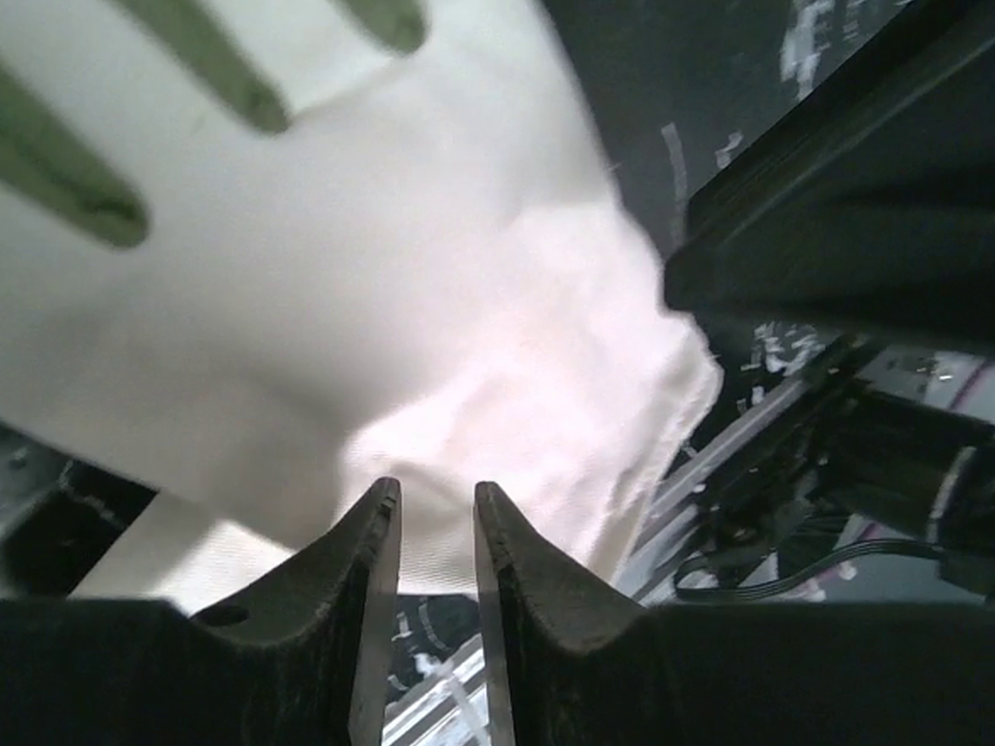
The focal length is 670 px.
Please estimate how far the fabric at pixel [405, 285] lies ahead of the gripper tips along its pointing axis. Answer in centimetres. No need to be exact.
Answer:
6
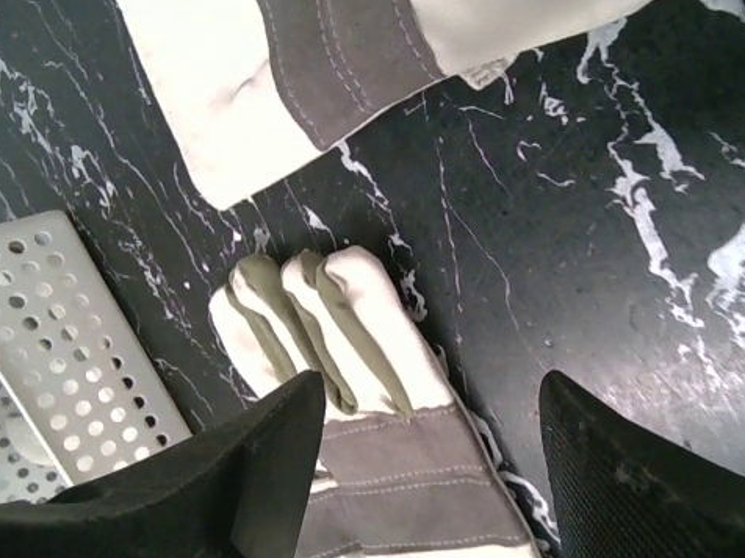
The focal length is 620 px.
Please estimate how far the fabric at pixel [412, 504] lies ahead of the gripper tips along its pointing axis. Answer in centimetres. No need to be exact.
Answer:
4
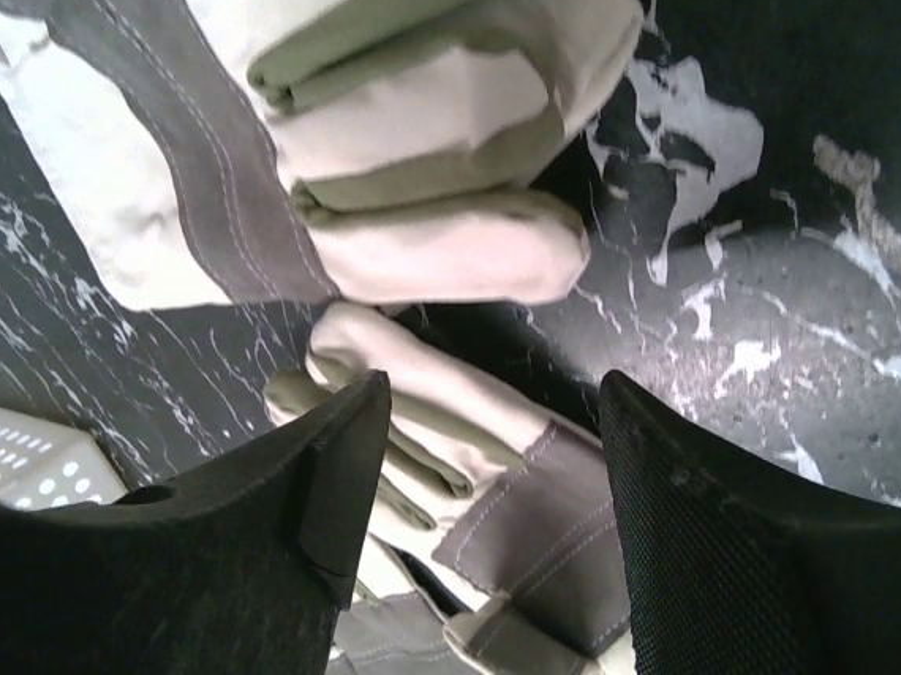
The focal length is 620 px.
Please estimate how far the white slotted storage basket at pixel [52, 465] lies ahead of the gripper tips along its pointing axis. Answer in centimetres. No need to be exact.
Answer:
9
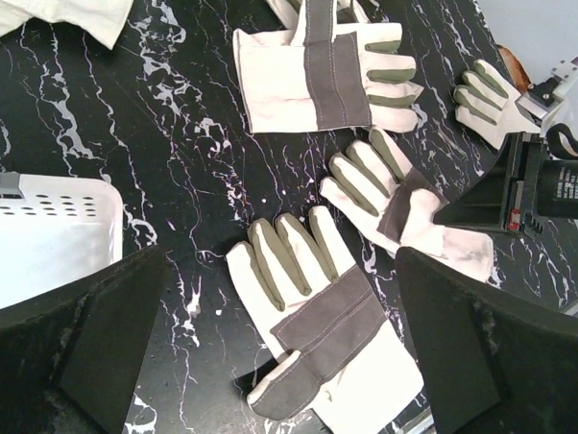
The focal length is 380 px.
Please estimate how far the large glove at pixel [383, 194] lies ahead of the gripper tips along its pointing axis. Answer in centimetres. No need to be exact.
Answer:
23
